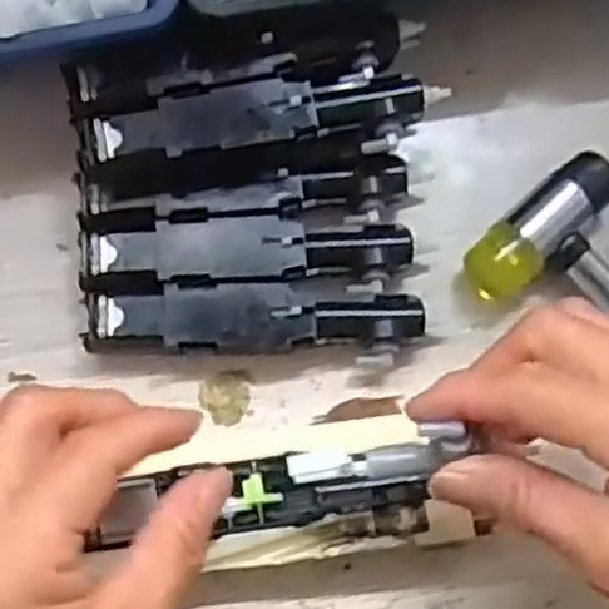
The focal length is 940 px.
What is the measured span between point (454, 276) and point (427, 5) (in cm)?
11.1

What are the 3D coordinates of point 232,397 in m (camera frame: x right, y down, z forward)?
(-0.027, 0.035, 0.342)

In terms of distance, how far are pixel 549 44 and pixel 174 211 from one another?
0.170m

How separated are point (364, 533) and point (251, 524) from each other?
0.038 metres

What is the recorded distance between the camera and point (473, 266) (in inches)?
13.93

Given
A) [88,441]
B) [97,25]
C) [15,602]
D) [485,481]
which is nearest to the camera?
[15,602]

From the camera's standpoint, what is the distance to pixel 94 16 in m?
0.317

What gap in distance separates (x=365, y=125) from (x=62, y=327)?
0.433ft

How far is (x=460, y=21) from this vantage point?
15.38 inches

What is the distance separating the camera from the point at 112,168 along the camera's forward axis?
0.327 m

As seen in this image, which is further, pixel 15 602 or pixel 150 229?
pixel 150 229

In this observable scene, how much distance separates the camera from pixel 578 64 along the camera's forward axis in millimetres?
394

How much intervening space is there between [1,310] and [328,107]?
0.462 feet

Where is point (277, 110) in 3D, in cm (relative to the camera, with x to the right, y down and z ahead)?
(-1.0, -6.6, 33.2)

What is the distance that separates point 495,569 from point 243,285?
13.4 cm

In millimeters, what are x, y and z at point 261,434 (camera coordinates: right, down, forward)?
(-16, 48, 339)

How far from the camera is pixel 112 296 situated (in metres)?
0.331

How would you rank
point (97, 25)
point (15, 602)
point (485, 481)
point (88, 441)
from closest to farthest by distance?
1. point (15, 602)
2. point (88, 441)
3. point (485, 481)
4. point (97, 25)

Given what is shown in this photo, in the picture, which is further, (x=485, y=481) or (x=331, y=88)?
(x=331, y=88)

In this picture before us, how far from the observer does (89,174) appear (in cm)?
33.0

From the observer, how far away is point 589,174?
1.169ft

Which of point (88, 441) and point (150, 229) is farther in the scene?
point (150, 229)

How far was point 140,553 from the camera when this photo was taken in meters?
0.237
